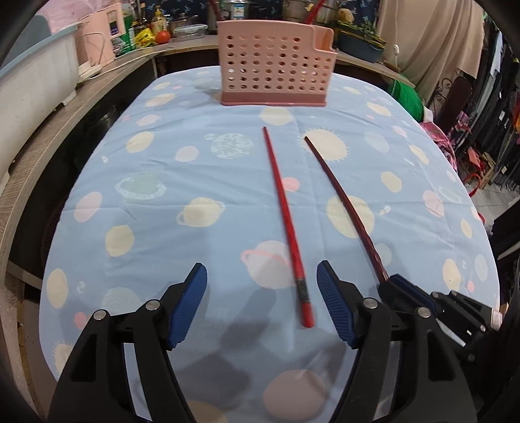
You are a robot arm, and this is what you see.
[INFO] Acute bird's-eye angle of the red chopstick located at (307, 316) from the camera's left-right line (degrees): 80
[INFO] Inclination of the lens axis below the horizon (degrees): 58
